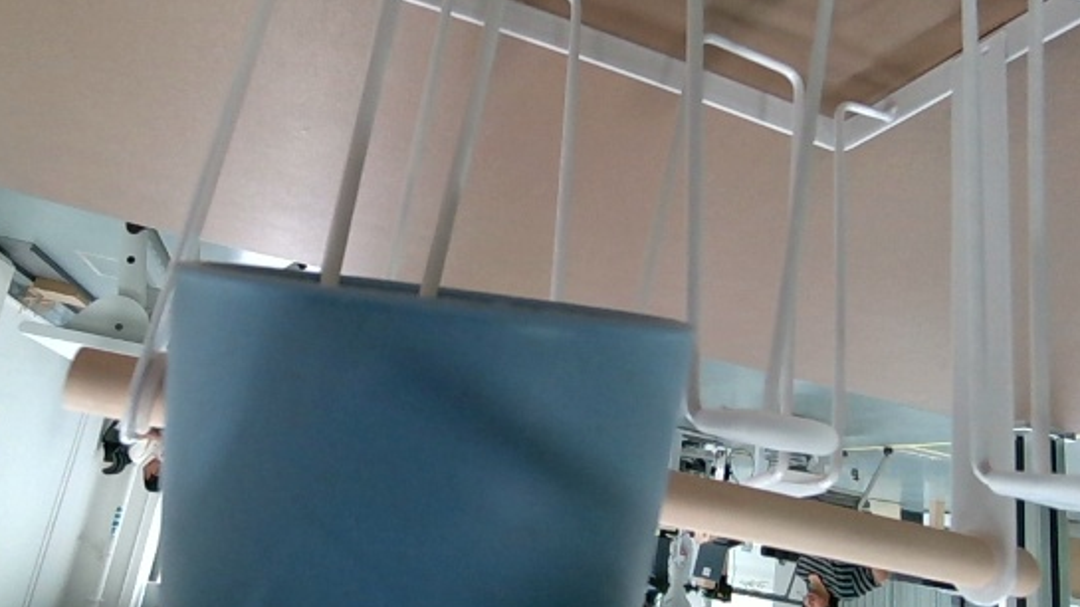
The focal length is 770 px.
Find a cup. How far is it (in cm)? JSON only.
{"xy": [417, 524], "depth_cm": 8.6}
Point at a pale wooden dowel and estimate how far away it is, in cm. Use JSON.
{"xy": [851, 532], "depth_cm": 19.2}
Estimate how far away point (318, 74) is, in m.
0.350
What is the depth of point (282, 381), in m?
0.084
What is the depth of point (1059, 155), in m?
0.313
